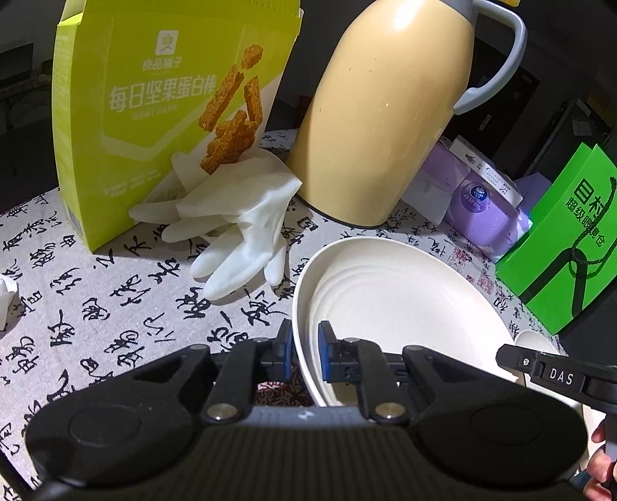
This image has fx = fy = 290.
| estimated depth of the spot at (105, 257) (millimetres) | 170 |
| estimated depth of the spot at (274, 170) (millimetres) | 261 |
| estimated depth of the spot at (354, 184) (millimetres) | 276 |
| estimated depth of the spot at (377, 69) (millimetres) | 206 |
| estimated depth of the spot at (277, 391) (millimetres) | 159 |
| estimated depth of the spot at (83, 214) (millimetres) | 143 |
